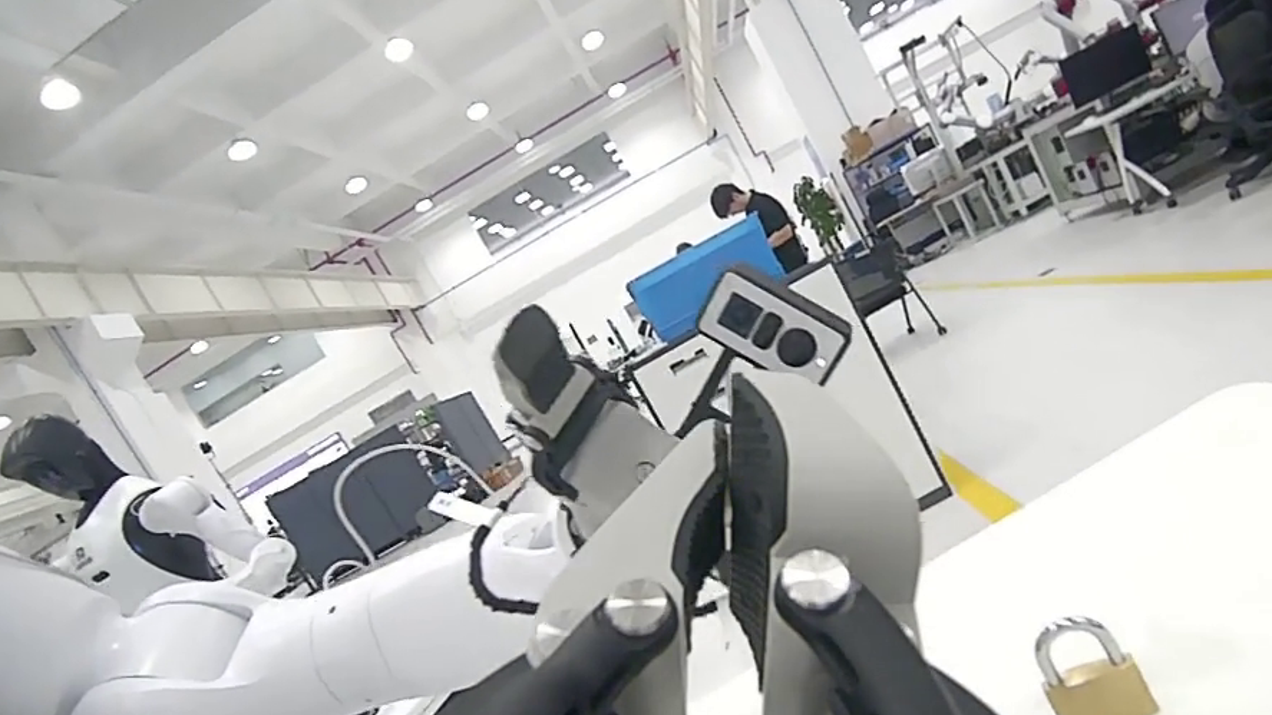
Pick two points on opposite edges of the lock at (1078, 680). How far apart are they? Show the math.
Real size ≈ 4.3 cm
Edge pixels: (1046, 697), (1129, 655)
Size in pixels = √((1129 - 1046)² + (697 - 655)²) = 93 px
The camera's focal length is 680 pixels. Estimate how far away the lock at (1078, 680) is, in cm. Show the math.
Depth = focal length × real size / size in pixels = 680 × 4.3 / 93 = 31.4 cm
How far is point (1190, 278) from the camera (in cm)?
280.6
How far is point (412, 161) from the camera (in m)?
5.817
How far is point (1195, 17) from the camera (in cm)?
391.7
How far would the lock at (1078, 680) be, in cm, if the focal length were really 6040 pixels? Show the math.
Depth = focal length × real size / size in pixels = 6040 × 4.3 / 93 = 279.3 cm
